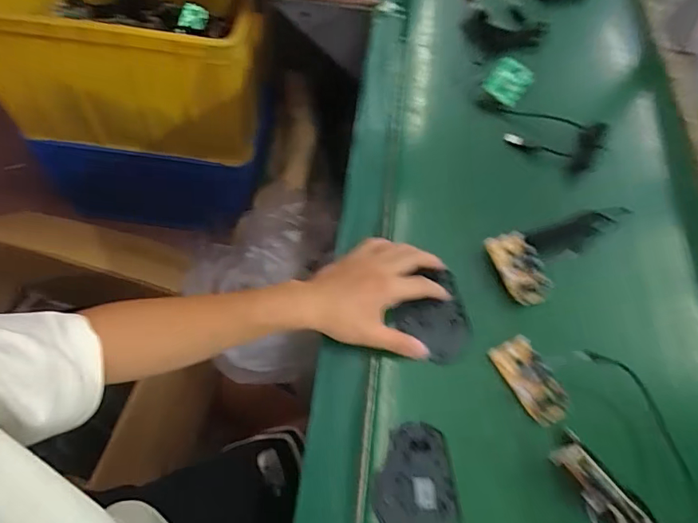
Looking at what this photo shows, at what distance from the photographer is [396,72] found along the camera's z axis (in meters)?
0.719

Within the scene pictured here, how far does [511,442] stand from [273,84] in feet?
3.378

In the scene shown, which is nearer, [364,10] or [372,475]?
[372,475]

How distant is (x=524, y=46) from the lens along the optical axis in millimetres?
790

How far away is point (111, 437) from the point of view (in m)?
0.684

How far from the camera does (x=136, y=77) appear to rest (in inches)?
36.22

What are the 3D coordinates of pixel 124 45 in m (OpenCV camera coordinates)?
(-0.436, -0.421, 0.844)

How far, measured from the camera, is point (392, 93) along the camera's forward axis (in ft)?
2.226

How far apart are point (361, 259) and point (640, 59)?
705 mm

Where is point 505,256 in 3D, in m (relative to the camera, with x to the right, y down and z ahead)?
(0.178, -0.006, 0.541)

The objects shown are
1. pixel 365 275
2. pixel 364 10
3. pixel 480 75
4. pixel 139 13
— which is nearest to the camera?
pixel 365 275

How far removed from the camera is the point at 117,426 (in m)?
0.685

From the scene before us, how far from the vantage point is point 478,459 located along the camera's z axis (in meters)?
0.462

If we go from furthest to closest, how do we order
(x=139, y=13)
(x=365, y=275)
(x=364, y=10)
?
(x=139, y=13) > (x=364, y=10) > (x=365, y=275)

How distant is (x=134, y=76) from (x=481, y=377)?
2.915 feet

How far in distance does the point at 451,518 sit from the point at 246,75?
83.5cm

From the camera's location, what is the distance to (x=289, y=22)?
0.911 m

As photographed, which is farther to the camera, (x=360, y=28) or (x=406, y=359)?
(x=360, y=28)

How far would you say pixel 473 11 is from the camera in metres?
0.781

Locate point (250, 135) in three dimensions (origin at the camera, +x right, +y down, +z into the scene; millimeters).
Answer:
(-237, -301, 1062)

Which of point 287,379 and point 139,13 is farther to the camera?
point 139,13

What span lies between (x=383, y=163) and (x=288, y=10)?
18.14 inches

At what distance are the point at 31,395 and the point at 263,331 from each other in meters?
0.200
